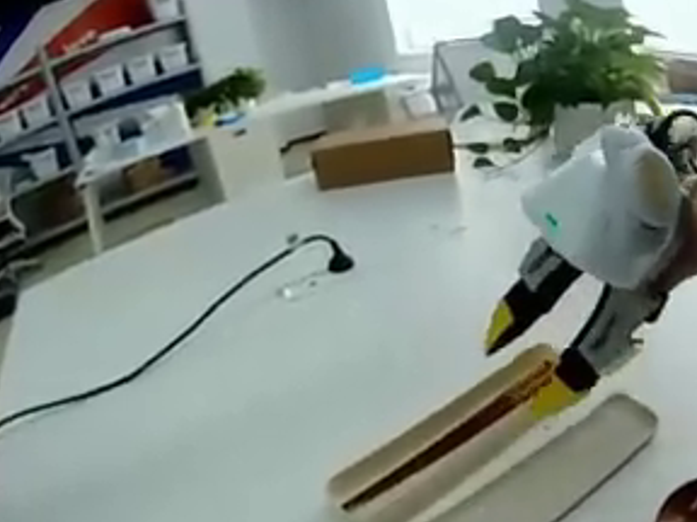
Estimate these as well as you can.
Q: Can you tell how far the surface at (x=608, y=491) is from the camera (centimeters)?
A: The estimated depth of the surface at (x=608, y=491) from the camera is 30.2 cm.
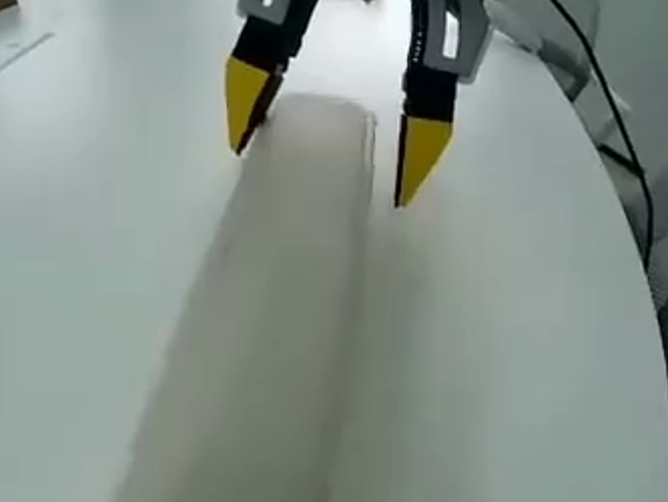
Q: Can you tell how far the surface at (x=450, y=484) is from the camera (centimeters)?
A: The estimated depth of the surface at (x=450, y=484) from the camera is 12.8 cm.
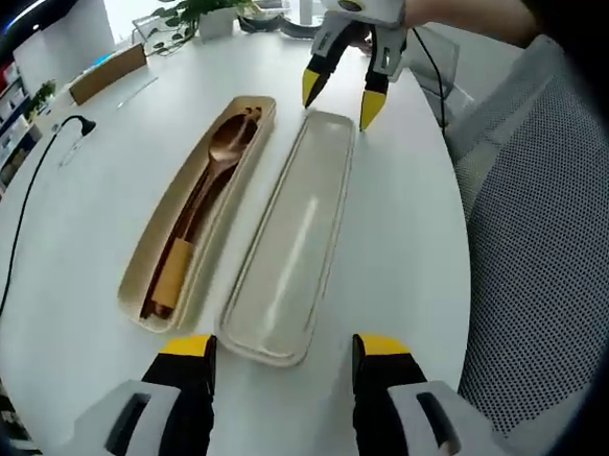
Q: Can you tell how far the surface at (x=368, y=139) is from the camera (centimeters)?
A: The estimated depth of the surface at (x=368, y=139) from the camera is 21.8 cm.
